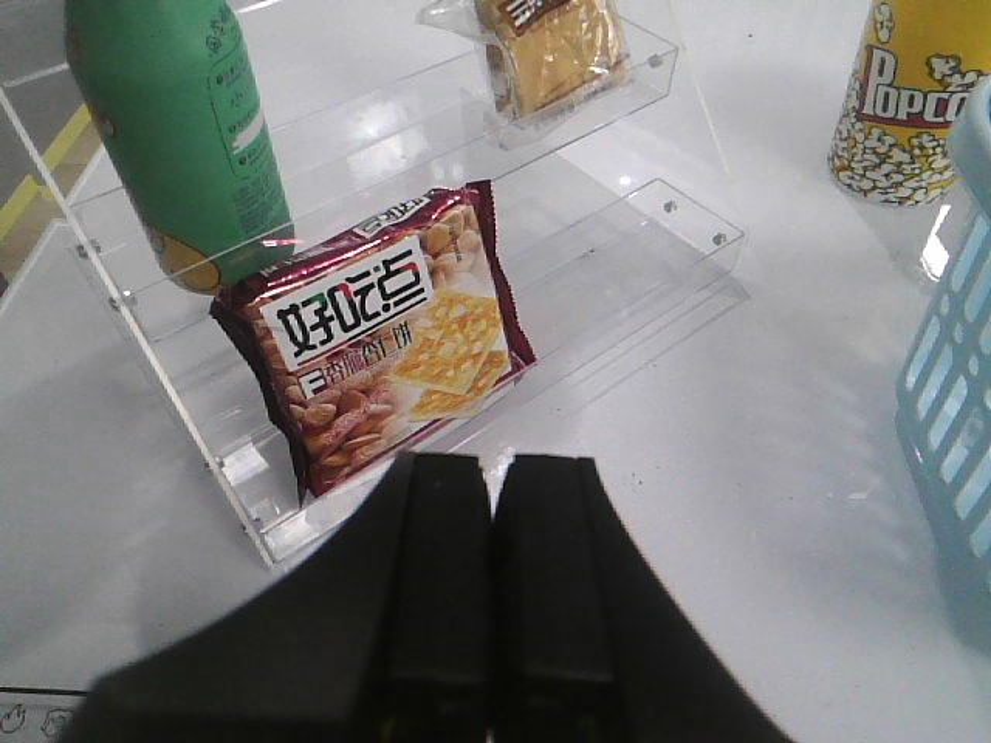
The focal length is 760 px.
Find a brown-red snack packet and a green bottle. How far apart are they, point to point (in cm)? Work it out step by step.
Brown-red snack packet: at (380, 349), depth ≈ 36.4 cm
Green bottle: at (178, 126), depth ≈ 29.7 cm
Gap in the image plane ≈ 11.1 cm
Depth gap = 36.4 − 29.7 = 6.7 cm
Straight-line distance = √(gap in the image plane² + depth gap²) = √(11.1² + 6.7²) = 13.0 cm
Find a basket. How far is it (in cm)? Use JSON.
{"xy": [953, 420], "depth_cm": 36.3}
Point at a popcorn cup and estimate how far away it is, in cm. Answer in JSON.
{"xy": [906, 109], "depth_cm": 49.9}
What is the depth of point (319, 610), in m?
0.074
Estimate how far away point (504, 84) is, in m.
0.429
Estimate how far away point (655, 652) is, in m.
0.074
